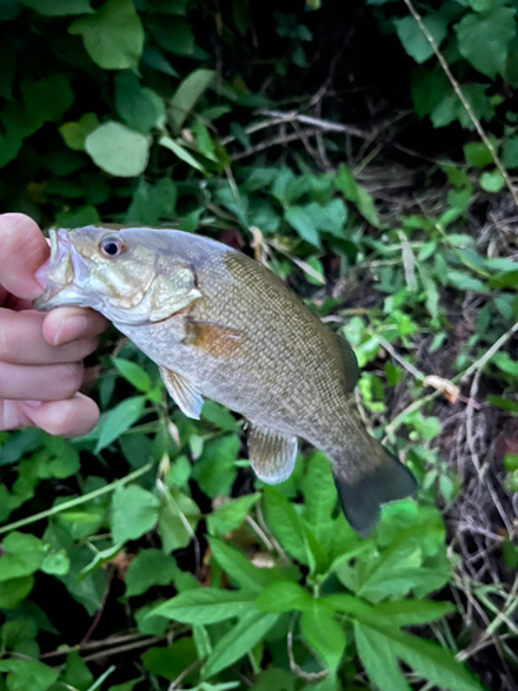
Operator: Planning a pinch grasp on the green leaf at (206, 606): how wide is it?
[A] 19 mm [B] 57 mm [C] 32 mm [D] 99 mm
Robot: A
Operator: Quick one: depth of the green leaf at (206, 606)?
[A] 166 mm [B] 317 mm
Robot: B
